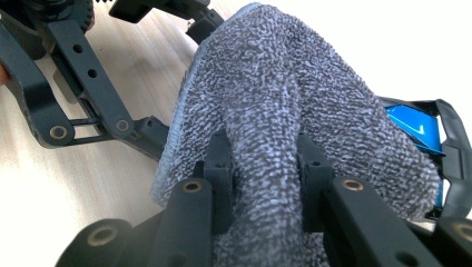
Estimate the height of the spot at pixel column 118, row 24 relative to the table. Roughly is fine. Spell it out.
Zero centimetres.
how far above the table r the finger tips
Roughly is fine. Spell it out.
Three centimetres.
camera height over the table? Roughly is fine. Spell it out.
Fourteen centimetres.
